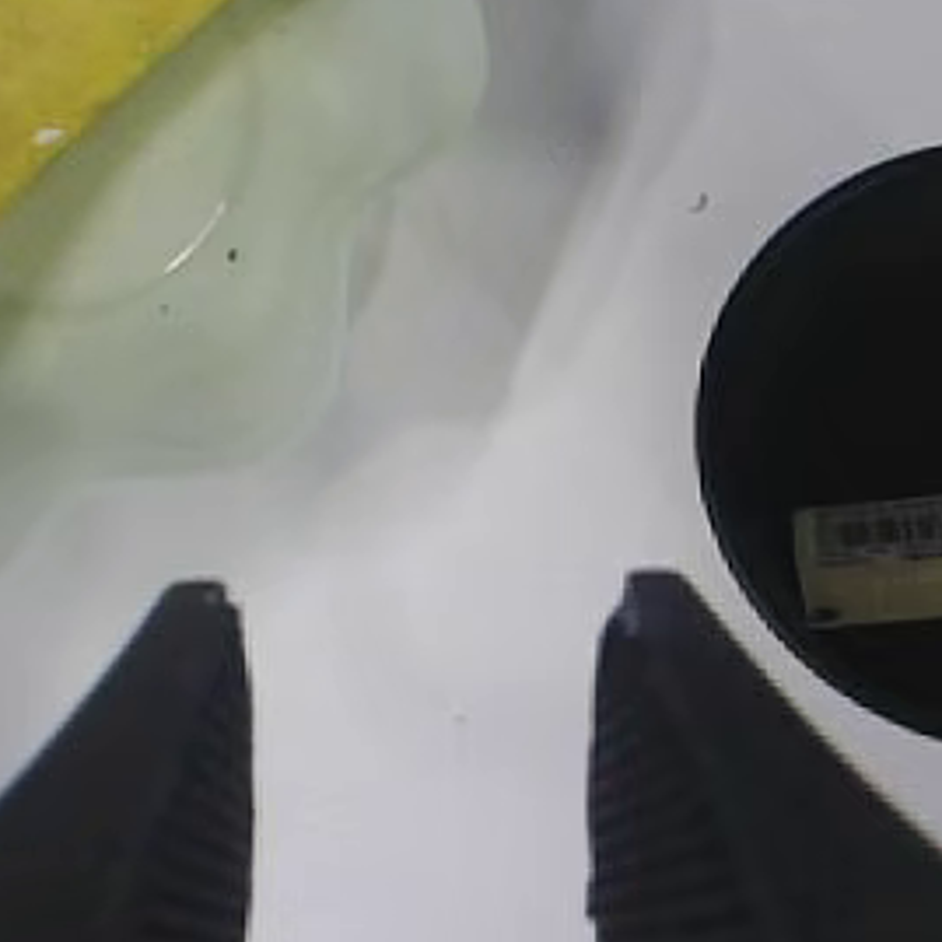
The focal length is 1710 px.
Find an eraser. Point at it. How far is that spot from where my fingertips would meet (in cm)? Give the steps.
Where the fingertips would meet: pixel (407, 627), depth ≈ 12.1 cm
Eraser: pixel (898, 558), depth ≈ 30.8 cm
Forward = object depth - fingertip depth = 30.8 - 12.1 = 18.7 cm
Right of the fingertips ≈ 8.6 cm
Down from the fingertips ≈ 2.7 cm
Straight-line distance = sqrt(forward^2 + right^2 + down^2) = sqrt(18.7^2 + 8.6^2 + 2.7^2) = 20.8 cm
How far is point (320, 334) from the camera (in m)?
0.326
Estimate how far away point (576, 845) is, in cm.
33.4
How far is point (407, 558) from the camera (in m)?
0.357
